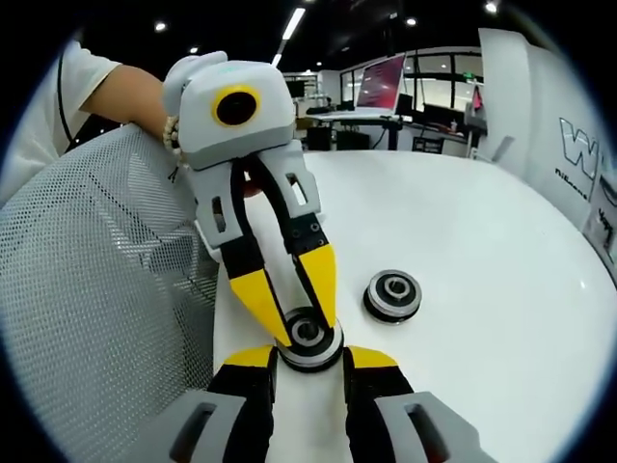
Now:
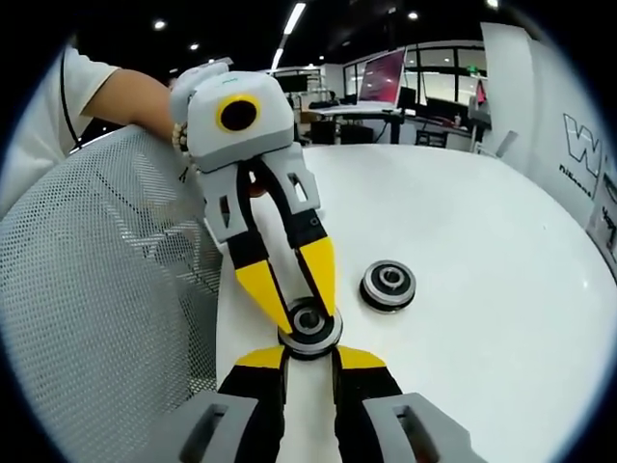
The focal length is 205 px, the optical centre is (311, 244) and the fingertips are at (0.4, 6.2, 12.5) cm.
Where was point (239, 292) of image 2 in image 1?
[235, 304]
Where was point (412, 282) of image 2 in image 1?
[417, 292]
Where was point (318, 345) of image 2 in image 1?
[318, 357]
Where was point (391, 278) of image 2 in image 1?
[397, 288]
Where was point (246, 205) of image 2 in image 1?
[240, 208]
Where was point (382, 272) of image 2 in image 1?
[387, 282]
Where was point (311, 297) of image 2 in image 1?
[310, 307]
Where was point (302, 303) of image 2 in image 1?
[300, 313]
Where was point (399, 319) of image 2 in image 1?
[404, 330]
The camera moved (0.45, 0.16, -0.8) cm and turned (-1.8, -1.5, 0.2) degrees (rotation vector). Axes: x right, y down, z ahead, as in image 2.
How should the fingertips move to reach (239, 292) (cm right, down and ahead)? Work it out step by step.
In image 1: (235, 304)
Lens distortion: small
Corrected for the turn = (235, 304) rotated by (1.8, 1.5, -0.2) degrees = (242, 297)
Shift in y = 297 - 292 = 5 px, too small to triangulate
Depth by eye ~ 16.2 cm
Right of the camera ~ -6.1 cm
Down from the camera ~ 4.1 cm
From the fingertips = (right, down, depth) - fingertips = (-6.1, 4.1, 16.2) - (0.4, 6.2, 12.5) = (-6.5, -2.1, 3.7) cm
Between the fingers? no
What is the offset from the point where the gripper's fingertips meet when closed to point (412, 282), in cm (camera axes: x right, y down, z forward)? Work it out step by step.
In image 1: (417, 292)
Lens distortion: too large to triangulate
Depth by eye ~ 13.4 cm
Right of the camera ~ 7.3 cm
Down from the camera ~ 2.7 cm
From the fingertips = (right, down, depth) - fingertips = (7.3, 2.7, 13.4) - (0.4, 6.2, 12.5) = (6.9, -3.5, 0.9) cm
Between the fingers? no
